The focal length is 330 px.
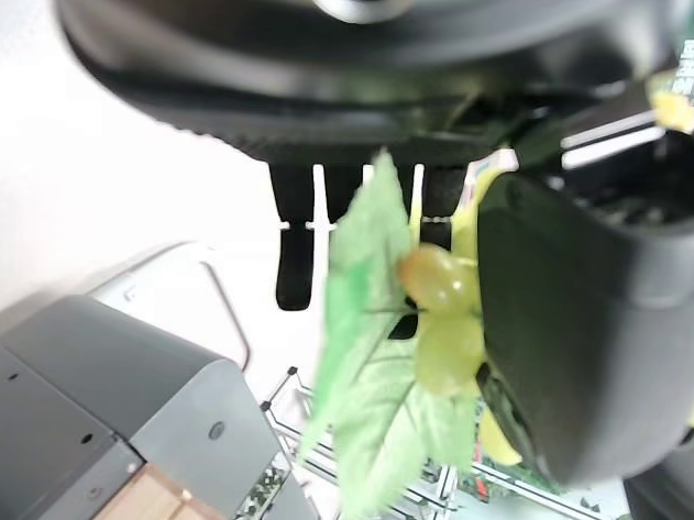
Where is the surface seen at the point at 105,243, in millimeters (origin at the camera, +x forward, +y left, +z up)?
(658, 453, 31)

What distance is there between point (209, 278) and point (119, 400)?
463mm

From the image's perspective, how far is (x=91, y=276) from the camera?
2.131 feet

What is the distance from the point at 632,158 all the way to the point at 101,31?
8.0 cm

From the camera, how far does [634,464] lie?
0.217ft

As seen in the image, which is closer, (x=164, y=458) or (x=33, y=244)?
(x=164, y=458)

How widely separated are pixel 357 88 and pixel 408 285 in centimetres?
6.3

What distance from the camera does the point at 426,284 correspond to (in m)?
0.10

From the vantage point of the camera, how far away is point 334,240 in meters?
0.10

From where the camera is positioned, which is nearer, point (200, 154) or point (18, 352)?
point (18, 352)

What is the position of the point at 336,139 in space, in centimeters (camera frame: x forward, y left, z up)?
(6.2, 0.2, 2.2)

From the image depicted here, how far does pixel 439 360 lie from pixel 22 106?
0.71 metres

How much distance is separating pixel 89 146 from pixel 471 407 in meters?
0.74

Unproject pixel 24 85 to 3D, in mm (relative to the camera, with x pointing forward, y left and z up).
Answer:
(523, 477, 259)

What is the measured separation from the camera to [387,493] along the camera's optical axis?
11.9cm

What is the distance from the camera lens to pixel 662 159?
50 millimetres

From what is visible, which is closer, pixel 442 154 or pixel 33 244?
pixel 442 154

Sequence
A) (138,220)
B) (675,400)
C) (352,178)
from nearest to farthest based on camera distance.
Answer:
(675,400) < (352,178) < (138,220)

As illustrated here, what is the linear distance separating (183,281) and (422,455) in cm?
79.6

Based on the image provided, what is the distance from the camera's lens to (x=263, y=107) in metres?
0.06

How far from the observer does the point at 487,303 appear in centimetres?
7.5

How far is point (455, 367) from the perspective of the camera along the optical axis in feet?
0.31

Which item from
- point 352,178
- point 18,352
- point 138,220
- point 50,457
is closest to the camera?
point 352,178
